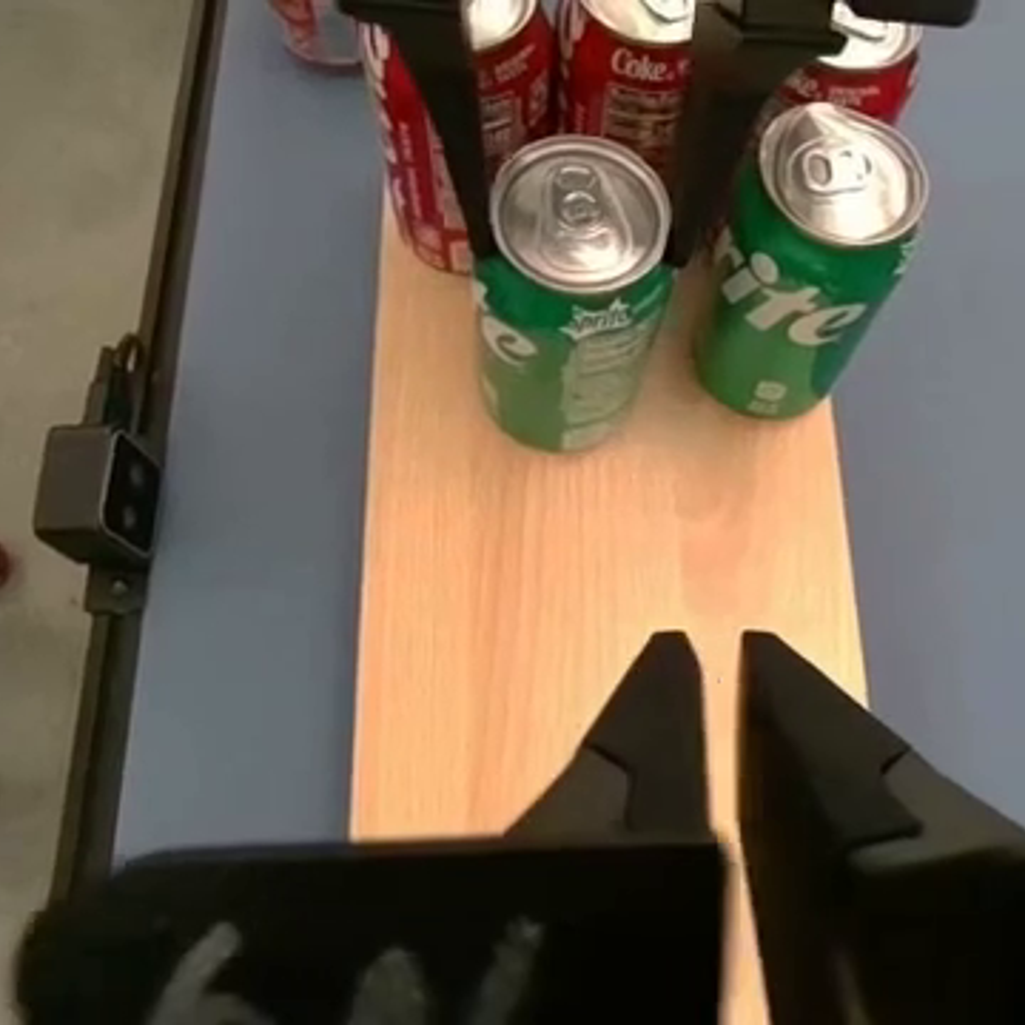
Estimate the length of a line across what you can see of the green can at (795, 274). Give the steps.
True size ≈ 12.1 cm
Edge pixels: (731, 404), (872, 121)
Size in pixels = √((872 − 731)² + (404 − 121)²) = 316 px
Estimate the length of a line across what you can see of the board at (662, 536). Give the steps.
True size ≈ 19.4 cm
Edge pixels: (366, 524), (847, 545)
Size in pixels = √((847 − 366)² + (545 − 524)²) = 481 px
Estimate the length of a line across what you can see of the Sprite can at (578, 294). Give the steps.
True size ≈ 5.9 cm
Edge pixels: (476, 294), (670, 294)
Size in pixels = 670 − 476 = 194 px
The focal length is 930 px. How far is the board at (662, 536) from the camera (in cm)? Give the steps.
Distance from the camera = focal length × true size ÷ size in pixels = 930 × 19.4 ÷ 481 = 37.5 cm
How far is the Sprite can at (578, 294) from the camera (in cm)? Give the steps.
Distance from the camera = focal length × true size ÷ size in pixels = 930 × 5.9 ÷ 194 = 28.3 cm
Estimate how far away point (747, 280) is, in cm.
31.6
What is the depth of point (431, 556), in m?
0.362
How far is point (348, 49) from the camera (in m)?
0.469
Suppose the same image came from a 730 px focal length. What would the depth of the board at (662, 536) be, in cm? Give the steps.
Distance from the camera = focal length × true size ÷ size in pixels = 730 × 19.4 ÷ 481 = 29.4 cm
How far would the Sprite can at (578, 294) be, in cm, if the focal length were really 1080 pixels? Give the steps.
Distance from the camera = focal length × true size ÷ size in pixels = 1080 × 5.9 ÷ 194 = 32.8 cm
